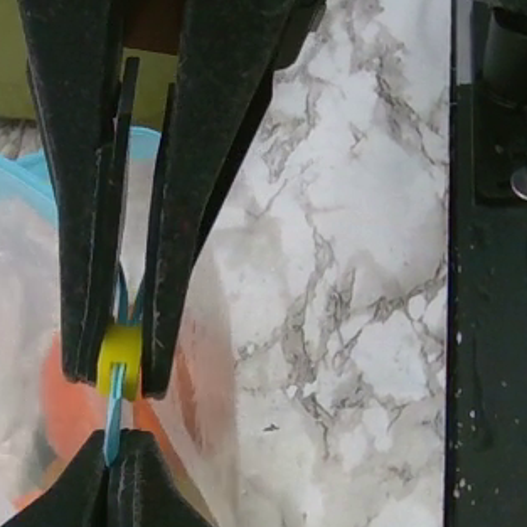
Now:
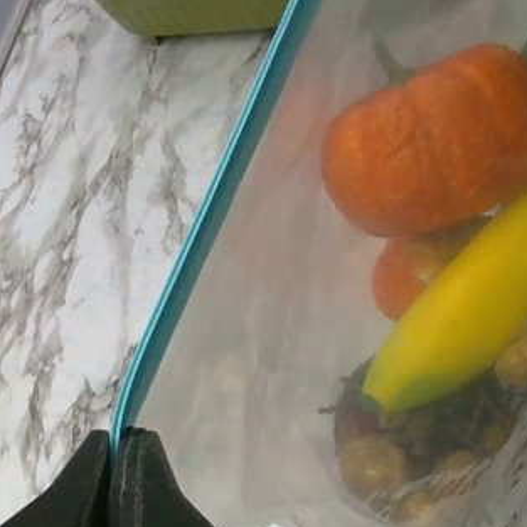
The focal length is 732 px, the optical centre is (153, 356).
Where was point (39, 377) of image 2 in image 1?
out of view
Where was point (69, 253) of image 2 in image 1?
out of view
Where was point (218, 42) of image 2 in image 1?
out of view
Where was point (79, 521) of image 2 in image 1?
on the gripper
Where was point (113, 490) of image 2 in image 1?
on the gripper
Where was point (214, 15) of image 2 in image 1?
out of view
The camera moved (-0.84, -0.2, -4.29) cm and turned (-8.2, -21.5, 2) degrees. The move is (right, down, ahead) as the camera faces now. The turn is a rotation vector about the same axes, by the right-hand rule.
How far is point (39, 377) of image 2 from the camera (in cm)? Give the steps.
Match in image 1: out of view, so can't triangulate
Depth by eye ≈ 60.6 cm
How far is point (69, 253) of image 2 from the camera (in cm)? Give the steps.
Match in image 1: out of view, so can't triangulate
Depth by eye ≈ 64.3 cm
